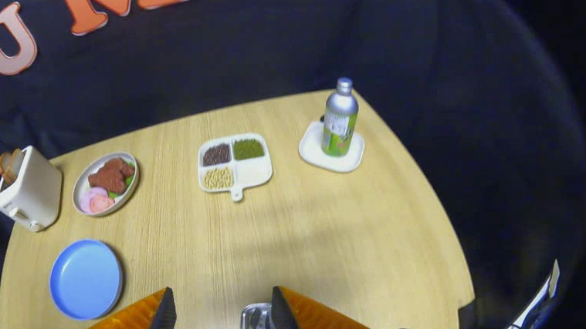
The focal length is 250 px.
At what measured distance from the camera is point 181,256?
0.385m

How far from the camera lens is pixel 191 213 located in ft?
1.482

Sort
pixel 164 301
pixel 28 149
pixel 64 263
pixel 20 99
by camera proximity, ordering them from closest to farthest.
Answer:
pixel 164 301
pixel 64 263
pixel 28 149
pixel 20 99

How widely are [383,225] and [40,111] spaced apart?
109.6 cm

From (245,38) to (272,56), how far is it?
98 millimetres

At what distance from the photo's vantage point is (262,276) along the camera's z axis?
366 millimetres

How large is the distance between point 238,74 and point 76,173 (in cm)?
59.1

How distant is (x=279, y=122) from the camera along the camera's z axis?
2.058ft

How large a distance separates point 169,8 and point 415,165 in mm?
708

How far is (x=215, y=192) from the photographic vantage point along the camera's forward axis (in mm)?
484

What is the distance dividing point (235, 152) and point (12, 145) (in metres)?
0.948

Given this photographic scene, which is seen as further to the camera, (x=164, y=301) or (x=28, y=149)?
(x=28, y=149)

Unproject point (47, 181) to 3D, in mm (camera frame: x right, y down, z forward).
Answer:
(-636, 31, 433)

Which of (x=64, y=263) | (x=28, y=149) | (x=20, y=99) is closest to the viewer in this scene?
(x=64, y=263)

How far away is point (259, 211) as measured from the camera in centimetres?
45.2

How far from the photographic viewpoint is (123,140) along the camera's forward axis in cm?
62.5

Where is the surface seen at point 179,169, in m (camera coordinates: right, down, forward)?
(-0.255, 0.011, 0.531)

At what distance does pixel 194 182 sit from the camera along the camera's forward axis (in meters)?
0.505

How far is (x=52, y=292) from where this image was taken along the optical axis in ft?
0.885

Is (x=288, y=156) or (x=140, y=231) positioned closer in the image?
(x=140, y=231)

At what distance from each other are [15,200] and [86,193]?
7.84 inches

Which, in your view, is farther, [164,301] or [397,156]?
[397,156]

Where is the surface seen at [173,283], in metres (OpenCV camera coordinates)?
(-0.194, 0.235, 0.350)
